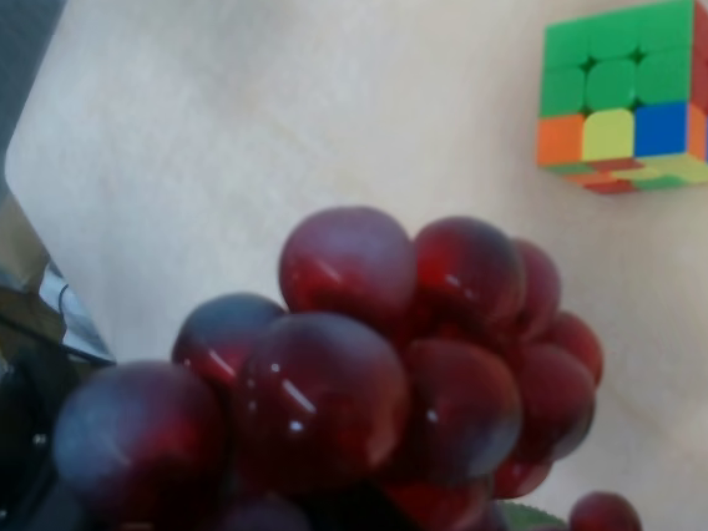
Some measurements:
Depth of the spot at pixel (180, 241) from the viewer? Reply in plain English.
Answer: Seen from the camera, the spot at pixel (180, 241) lies at a depth of 57.6 cm.
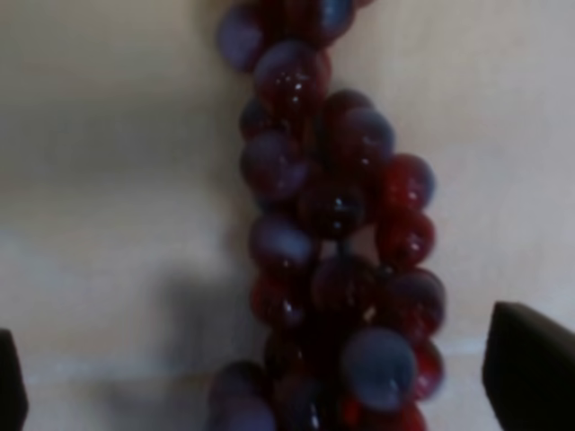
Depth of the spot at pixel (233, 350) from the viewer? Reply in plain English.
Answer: Seen from the camera, the spot at pixel (233, 350) lies at a depth of 18.9 cm.
